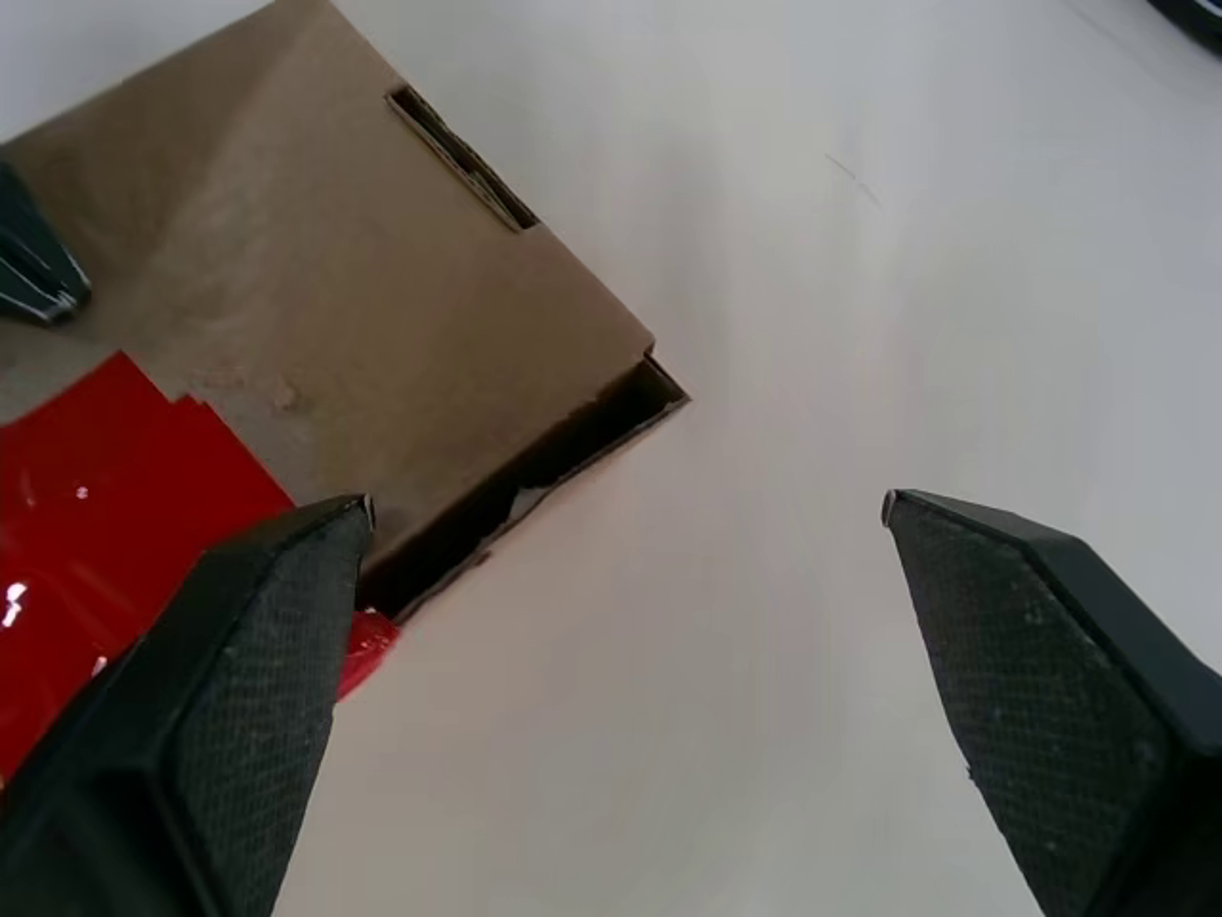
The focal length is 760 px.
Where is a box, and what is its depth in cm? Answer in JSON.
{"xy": [308, 258], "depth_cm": 11.3}
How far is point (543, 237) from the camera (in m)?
0.131
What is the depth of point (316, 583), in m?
0.081
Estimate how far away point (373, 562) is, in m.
0.106
